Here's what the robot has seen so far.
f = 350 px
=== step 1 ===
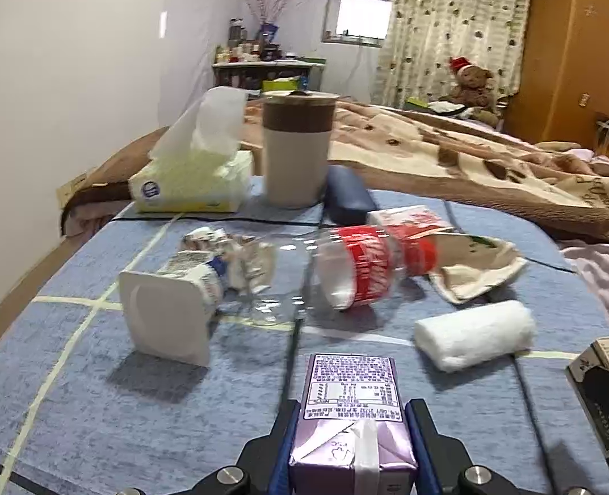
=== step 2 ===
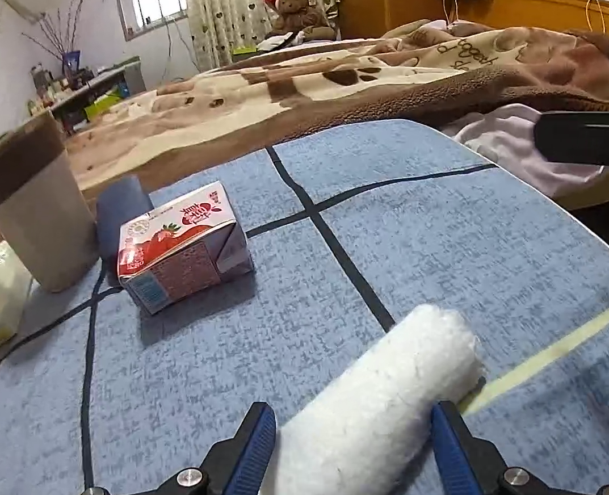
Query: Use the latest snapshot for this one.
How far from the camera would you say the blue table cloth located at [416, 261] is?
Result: Somewhere near 7.0 inches.
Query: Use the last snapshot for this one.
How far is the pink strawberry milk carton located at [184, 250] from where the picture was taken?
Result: Looks like 6.8 inches.
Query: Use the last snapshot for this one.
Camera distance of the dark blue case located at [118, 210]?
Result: Roughly 10.2 inches.
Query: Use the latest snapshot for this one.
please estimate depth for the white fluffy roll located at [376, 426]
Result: Maybe 3.7 inches.
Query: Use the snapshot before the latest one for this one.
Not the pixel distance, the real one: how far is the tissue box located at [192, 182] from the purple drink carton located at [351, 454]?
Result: It's about 14.1 inches.
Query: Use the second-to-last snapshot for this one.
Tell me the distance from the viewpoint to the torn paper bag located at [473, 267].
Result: It's about 11.7 inches away.
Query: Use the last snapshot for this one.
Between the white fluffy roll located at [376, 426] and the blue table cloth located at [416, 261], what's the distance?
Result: Somewhere around 4.1 inches.
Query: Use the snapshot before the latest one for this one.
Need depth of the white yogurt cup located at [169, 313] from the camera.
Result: The camera is 7.5 inches from the white yogurt cup located at [169, 313].
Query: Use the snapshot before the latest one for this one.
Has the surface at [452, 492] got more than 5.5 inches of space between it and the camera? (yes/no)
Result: No.
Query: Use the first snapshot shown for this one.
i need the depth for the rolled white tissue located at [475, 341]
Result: 8.2 inches from the camera.
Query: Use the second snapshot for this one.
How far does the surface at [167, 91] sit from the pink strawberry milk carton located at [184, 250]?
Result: Roughly 48.0 inches in a straight line.
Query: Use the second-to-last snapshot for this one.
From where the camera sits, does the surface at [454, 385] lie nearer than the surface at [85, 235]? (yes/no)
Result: Yes.
